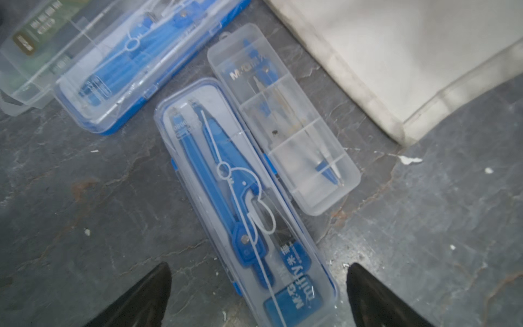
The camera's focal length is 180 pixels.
I'm aiming for the green label: left or right from here? Reply in plain English. My answer: left.
Relative to the claw's center line in the wrist camera, how far up or down is the green label in m? Reply in plain English. About 0.113 meters up.
Along the direction of approach, how far does the green label lie ahead of the tips in m? Reply in plain English. Estimated 0.092 meters.
